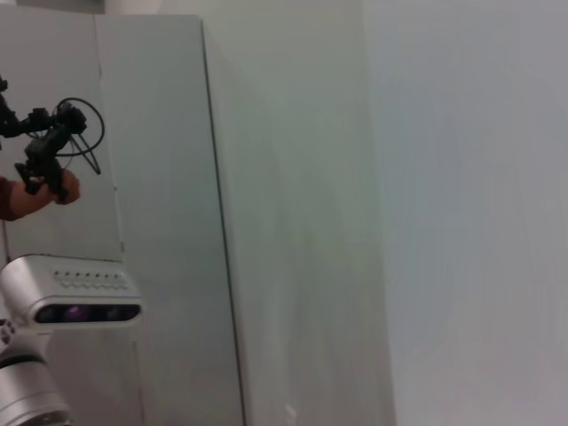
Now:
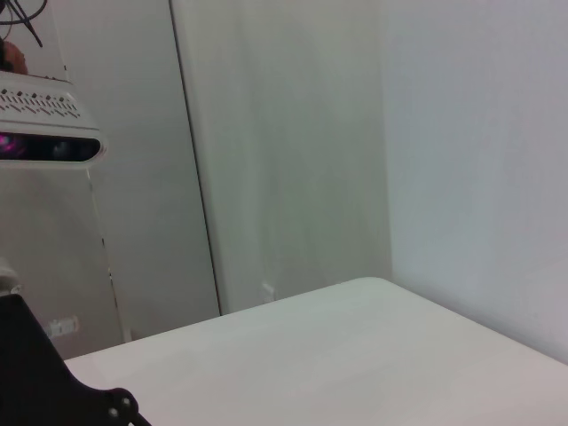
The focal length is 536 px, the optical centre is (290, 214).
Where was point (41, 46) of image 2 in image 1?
[98, 174]
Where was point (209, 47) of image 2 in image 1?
[244, 178]
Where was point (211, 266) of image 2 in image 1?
[238, 381]
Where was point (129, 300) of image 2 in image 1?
[156, 413]
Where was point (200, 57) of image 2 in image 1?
[236, 185]
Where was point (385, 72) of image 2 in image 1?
[384, 245]
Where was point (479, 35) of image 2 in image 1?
[455, 234]
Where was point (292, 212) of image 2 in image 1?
[314, 338]
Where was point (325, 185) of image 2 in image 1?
[344, 318]
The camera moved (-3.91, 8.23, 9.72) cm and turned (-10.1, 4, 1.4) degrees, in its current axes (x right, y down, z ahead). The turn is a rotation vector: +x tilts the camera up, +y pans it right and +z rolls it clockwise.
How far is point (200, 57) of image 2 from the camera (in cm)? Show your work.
In image 1: (236, 185)
Lens distortion: small
Corrected for the turn = (236, 185) rotated by (10.1, -4, -1.4) degrees = (194, 89)
Disparity in y = 89 - 57 = 32 px
Pixels from centre = 89 - 214 = -125 px
Depth = (focal length · move down - pixels from centre · move ahead) / disparity = (536 · 8.23 - (-125) · 9.72) / 32 = (4411.28 - (-1215)) / 32 = 5626.28 / 32 = 175.8 cm
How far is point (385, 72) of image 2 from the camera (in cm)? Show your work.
In image 1: (384, 245)
Lens distortion: small
Corrected for the turn = (384, 245) rotated by (10.1, -4, -1.4) degrees = (346, 148)
Disparity in y = 148 - 72 = 76 px
Pixels from centre = 148 - 214 = -66 px
Depth = (focal length · move down - pixels from centre · move ahead) / disparity = (536 · 8.23 - (-66) · 9.72) / 76 = (4411.28 - (-641.52)) / 76 = 5052.8 / 76 = 66.5 cm
